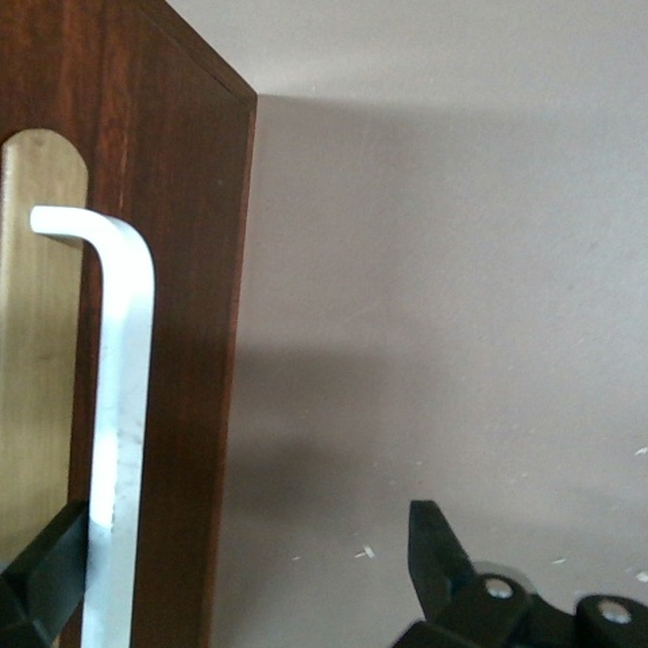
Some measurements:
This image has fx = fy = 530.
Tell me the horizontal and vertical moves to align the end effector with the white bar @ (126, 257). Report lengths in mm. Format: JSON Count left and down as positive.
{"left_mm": 30, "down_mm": -83}
